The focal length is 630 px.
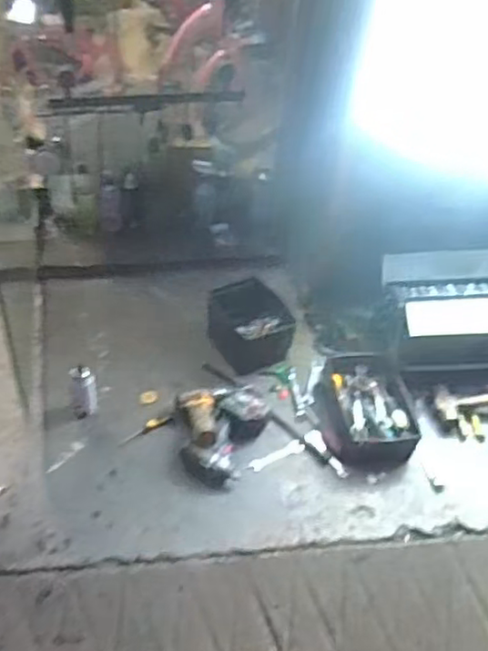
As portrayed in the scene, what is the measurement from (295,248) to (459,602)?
1169 mm

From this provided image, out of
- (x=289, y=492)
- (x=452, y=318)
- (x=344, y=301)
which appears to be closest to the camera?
(x=289, y=492)

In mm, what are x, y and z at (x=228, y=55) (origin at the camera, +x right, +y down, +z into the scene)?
(-72, -826, 2149)

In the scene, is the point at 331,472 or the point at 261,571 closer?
the point at 261,571

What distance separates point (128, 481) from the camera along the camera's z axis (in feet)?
4.839

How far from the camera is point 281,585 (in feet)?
4.426

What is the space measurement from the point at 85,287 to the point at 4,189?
0.590 metres

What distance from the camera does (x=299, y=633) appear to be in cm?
132.4

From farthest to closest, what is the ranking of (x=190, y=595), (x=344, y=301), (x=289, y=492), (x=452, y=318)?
(x=344, y=301), (x=452, y=318), (x=289, y=492), (x=190, y=595)

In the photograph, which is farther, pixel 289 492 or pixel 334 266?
pixel 334 266

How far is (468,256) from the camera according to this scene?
6.425ft

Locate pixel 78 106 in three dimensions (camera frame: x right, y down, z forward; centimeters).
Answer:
(-53.4, -67.3, 205.1)

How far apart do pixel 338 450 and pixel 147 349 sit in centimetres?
62.1

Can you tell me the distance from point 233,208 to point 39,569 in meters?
1.420

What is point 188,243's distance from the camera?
2124 mm

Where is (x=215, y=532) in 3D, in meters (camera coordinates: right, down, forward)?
(-0.068, 0.481, 1.404)

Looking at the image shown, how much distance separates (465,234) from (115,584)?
143.7cm

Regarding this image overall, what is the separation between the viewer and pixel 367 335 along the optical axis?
1.901m

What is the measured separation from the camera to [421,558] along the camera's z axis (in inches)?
56.89

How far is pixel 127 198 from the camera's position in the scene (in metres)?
2.174

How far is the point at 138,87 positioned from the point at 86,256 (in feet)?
1.933

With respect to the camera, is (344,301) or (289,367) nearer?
(289,367)

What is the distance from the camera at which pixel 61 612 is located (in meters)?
1.231
